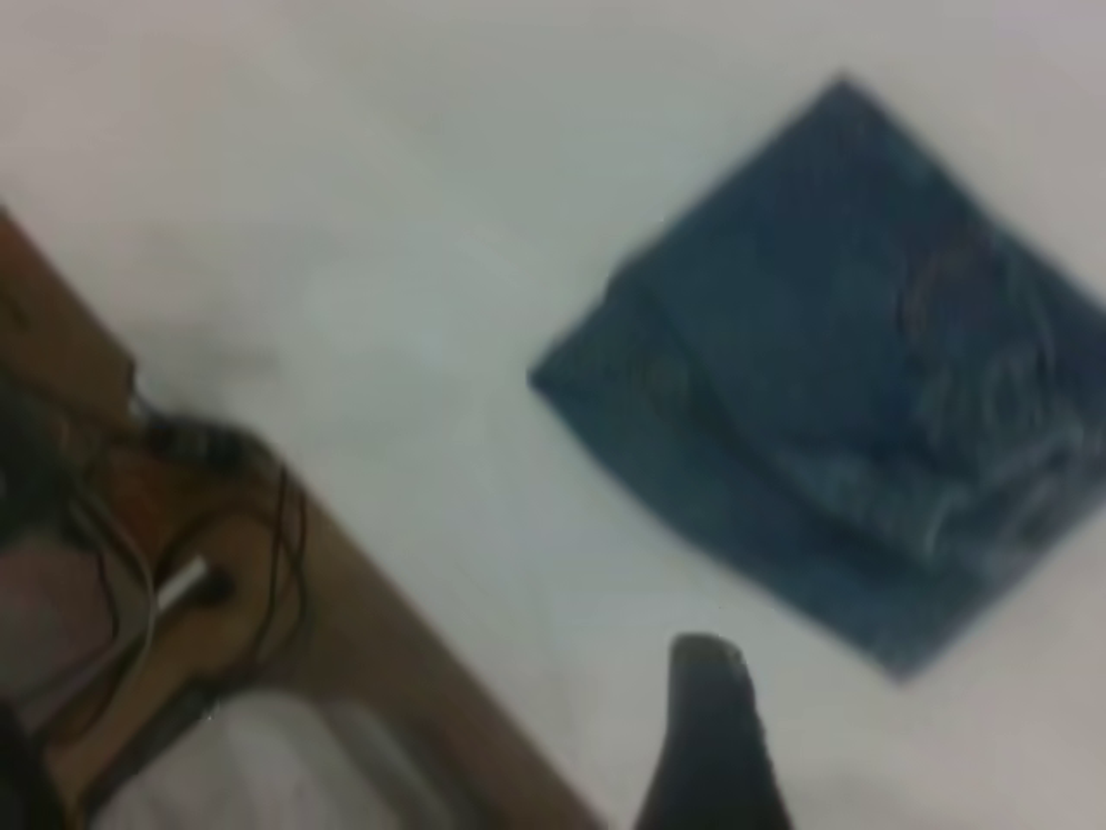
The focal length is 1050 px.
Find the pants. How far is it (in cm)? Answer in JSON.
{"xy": [830, 365], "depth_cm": 55.2}
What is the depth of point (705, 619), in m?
0.530
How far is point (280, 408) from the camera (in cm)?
60.3
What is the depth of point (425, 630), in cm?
55.2
